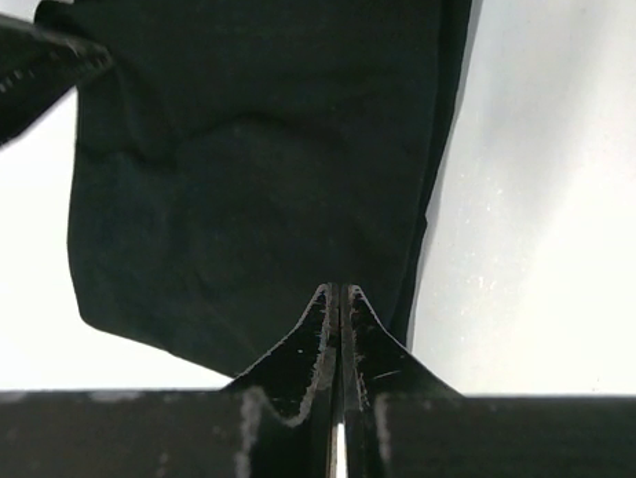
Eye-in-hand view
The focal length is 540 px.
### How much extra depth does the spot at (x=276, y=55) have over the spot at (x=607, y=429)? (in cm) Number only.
22.9

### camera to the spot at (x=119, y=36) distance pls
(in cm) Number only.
29.6

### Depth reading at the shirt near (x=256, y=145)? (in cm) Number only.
27.7

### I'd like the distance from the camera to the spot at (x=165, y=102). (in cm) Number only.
30.1

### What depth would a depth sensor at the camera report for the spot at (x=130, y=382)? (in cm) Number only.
41.8

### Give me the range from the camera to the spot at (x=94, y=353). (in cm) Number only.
42.7

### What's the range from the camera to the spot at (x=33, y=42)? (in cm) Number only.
27.2

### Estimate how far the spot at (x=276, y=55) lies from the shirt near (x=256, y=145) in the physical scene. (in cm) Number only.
4.5

